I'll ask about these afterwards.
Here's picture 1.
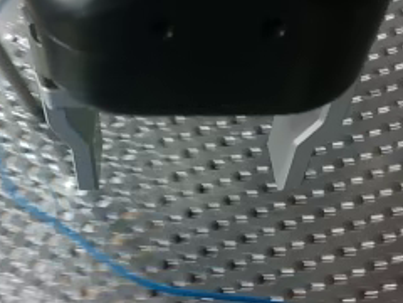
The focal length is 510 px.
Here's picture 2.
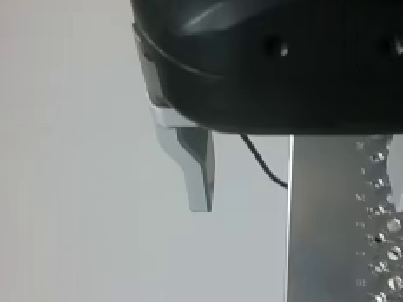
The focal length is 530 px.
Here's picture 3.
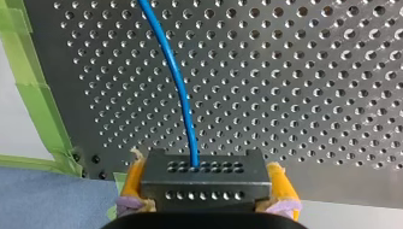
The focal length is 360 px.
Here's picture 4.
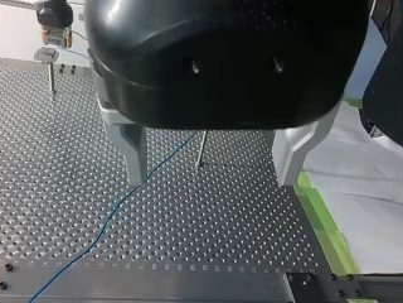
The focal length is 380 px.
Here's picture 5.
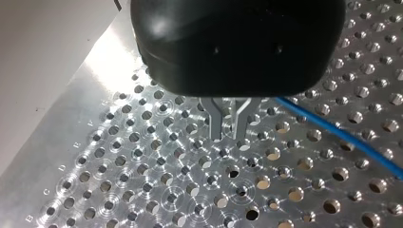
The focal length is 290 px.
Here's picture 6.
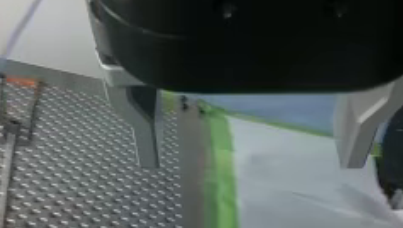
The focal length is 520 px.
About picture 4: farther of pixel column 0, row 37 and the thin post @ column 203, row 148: Pixel column 0, row 37.
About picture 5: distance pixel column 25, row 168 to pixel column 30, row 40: 154.0 centimeters.
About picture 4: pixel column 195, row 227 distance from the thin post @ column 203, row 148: 18.5 centimeters.
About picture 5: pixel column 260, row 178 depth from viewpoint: 18.1 centimeters.
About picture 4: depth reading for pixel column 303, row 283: 60.1 centimeters.
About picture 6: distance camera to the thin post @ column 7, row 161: 44.2 centimeters.
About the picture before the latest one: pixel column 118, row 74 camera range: 25.3 centimeters.
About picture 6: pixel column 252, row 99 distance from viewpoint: 99.7 centimeters.
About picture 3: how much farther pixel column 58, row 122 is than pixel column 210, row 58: 10.1 centimeters.
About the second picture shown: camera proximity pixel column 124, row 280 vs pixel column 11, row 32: Pixel column 124, row 280.
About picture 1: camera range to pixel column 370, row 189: 36.3 centimeters.
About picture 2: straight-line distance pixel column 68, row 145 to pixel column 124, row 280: 32.1 centimeters.
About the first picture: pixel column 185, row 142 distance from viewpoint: 37.5 centimeters.
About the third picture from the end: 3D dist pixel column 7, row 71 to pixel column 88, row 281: 67.4 centimeters.
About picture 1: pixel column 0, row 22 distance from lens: 41.4 centimeters.
